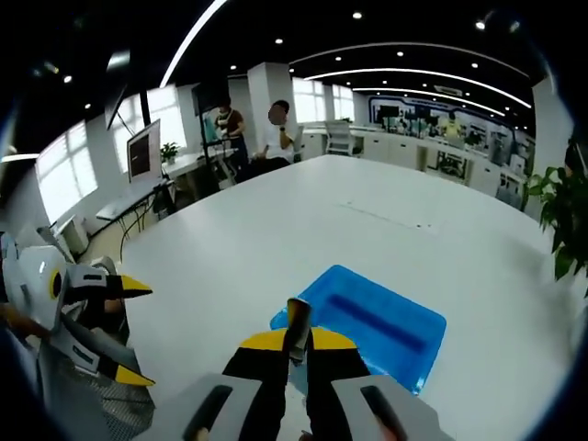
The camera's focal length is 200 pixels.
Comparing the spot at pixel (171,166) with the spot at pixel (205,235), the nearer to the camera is the spot at pixel (205,235).
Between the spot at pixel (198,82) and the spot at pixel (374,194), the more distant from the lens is the spot at pixel (198,82).
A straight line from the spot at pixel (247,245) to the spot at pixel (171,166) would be 226 cm long.
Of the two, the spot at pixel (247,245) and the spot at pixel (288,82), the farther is the spot at pixel (288,82).
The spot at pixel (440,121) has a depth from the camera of 316 cm.
